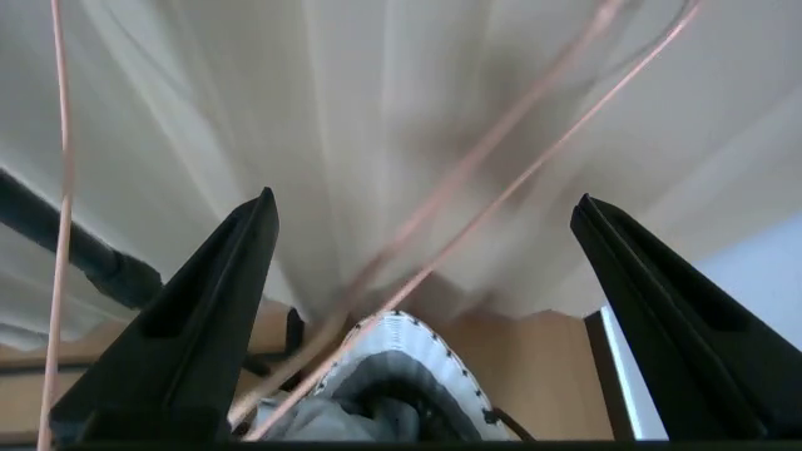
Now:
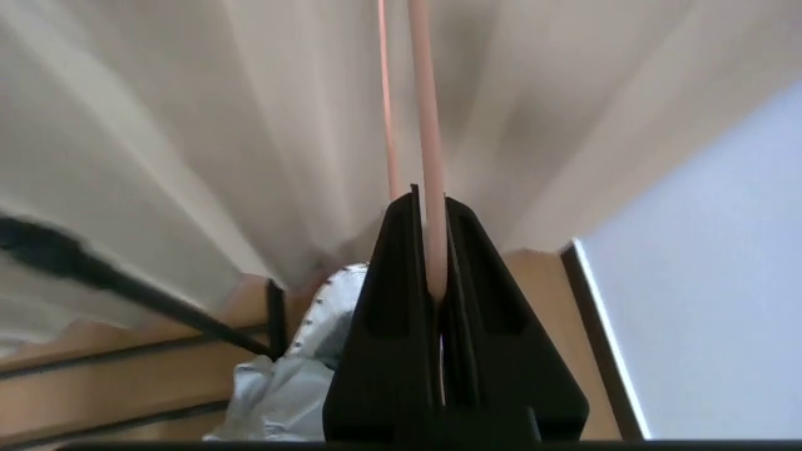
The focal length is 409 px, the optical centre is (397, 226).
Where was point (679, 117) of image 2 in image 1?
[728, 209]
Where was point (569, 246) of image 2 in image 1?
[595, 314]
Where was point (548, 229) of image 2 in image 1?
[576, 297]
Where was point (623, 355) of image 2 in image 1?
[644, 439]
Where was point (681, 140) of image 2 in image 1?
[726, 231]
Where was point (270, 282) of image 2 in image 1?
[292, 311]
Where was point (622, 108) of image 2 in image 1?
[670, 194]
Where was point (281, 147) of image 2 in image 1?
[335, 191]
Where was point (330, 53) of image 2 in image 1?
[399, 116]
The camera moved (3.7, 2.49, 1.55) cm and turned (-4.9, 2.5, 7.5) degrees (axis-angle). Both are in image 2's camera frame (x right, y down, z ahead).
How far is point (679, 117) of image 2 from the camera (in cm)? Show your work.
In image 1: (728, 209)
Lens distortion: small
With the camera's turn undone = (728, 209) rotated by (4.9, -2.5, -7.5) degrees = (696, 134)
Disparity in x = 696 − 679 = 17 px
Pixels from centre = 696 − 397 = 299 px
Depth = (focal length × move right − pixels from centre × move ahead) ÷ disparity = (409 × 3.7 − 299 × 1.55) ÷ 17 = (1513.3 − 463.45) ÷ 17 = 1049.85 ÷ 17 = 61.8 cm
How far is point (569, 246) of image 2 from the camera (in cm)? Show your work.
In image 1: (595, 314)
Lens distortion: small
With the camera's turn undone = (595, 314) rotated by (4.9, -2.5, -7.5) degrees = (578, 252)
Disparity in x = 578 − 569 = 9 px, too small to triangulate
Depth by eye ≈ 116.5 cm
